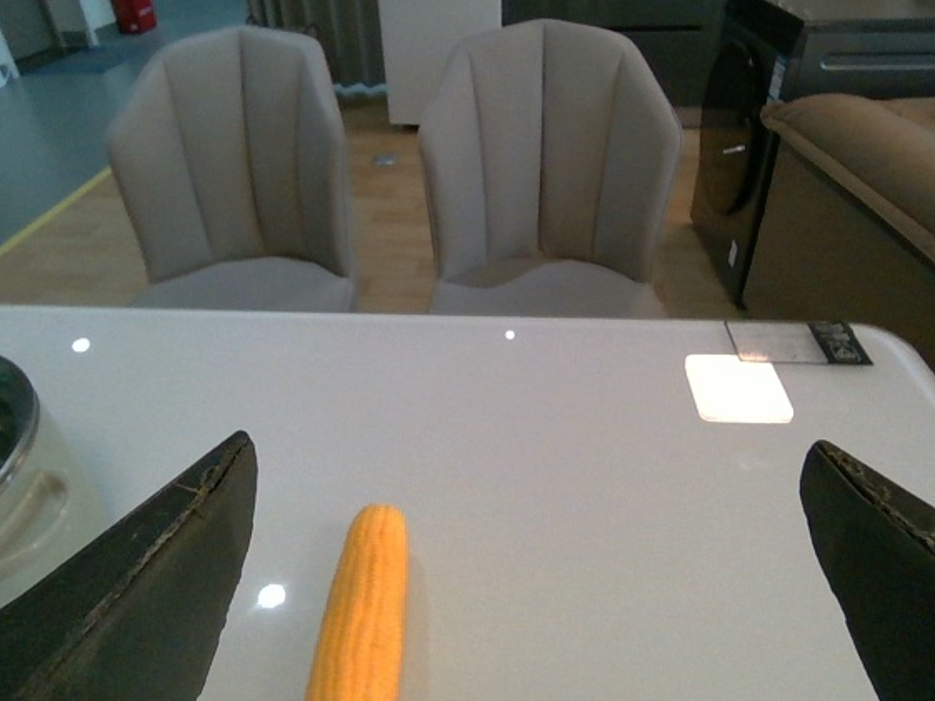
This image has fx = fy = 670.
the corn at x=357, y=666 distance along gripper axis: 5.4 inches
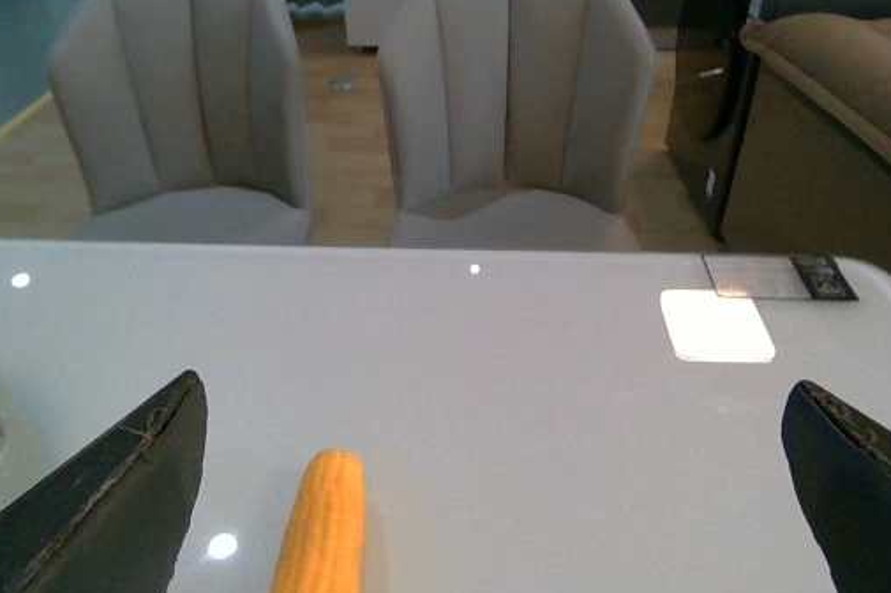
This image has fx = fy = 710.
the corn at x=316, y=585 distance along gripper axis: 6.1 inches
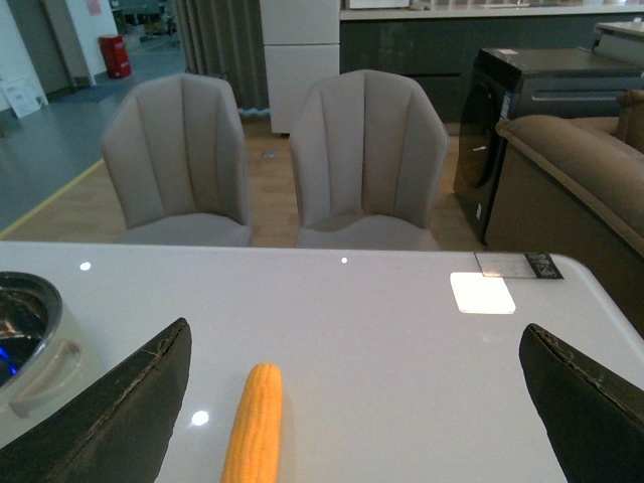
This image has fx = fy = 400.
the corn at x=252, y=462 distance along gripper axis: 5.3 inches
